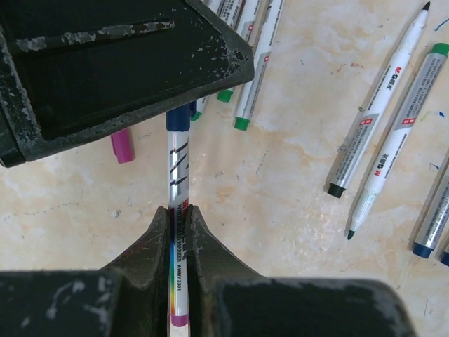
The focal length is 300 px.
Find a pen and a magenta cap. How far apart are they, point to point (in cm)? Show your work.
Pen: pixel (436, 57), depth: about 18.5 cm
Magenta cap: pixel (122, 144), depth: about 22.1 cm
Difference in the image plane: about 20.7 cm
Depth difference = 22.1 - 18.5 = 3.6 cm
Straight-line distance = sqrt(difference in the image plane^2 + depth difference^2) = sqrt(20.7^2 + 3.6^2) = 21.0 cm
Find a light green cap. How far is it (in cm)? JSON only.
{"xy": [242, 122], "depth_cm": 20.8}
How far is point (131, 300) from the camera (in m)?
0.04
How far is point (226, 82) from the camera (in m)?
0.11
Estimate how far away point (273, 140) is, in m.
0.21
